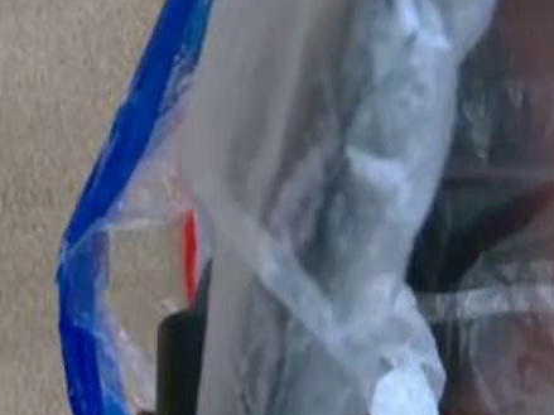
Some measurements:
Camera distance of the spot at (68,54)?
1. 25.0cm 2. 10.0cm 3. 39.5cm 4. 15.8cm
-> 3
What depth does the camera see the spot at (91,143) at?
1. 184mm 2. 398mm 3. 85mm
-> 2
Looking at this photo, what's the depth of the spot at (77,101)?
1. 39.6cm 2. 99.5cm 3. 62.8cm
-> 1
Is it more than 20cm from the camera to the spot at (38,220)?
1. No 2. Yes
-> 2
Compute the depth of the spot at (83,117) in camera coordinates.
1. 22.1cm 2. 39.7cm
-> 2
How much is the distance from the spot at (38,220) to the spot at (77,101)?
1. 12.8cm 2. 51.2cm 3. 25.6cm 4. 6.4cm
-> 4
